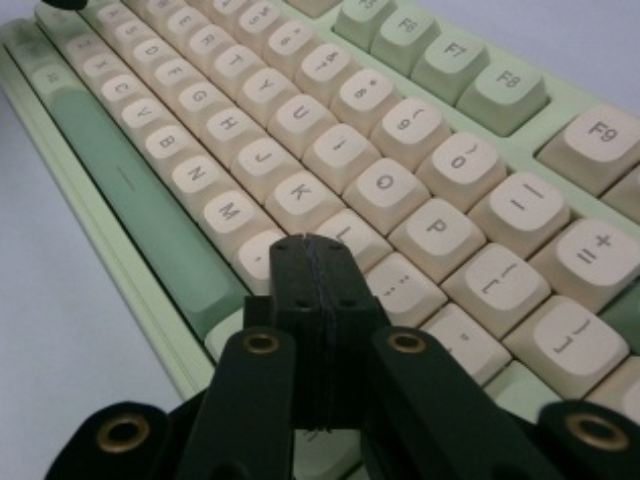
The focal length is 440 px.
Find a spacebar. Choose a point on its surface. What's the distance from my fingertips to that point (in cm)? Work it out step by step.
Where the fingertips would meet: pixel (301, 268), depth ≈ 11.2 cm
Spacebar: pixel (203, 286), depth ≈ 11.9 cm
Ahead = object depth - fingertip depth = 11.9 - 11.2 = 0.7 cm
Right of the fingertips ≈ -2.6 cm
Down from the fingertips ≈ 0.5 cm
Straight-line distance = sqrt(ahead^2 + right^2 + down^2) = sqrt(0.7^2 + (-2.6)^2 + 0.5^2) = 2.7 cm
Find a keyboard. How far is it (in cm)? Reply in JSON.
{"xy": [242, 122], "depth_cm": 14.4}
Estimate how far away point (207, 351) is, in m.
0.115
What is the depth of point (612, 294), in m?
0.097
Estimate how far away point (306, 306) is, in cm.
7.3
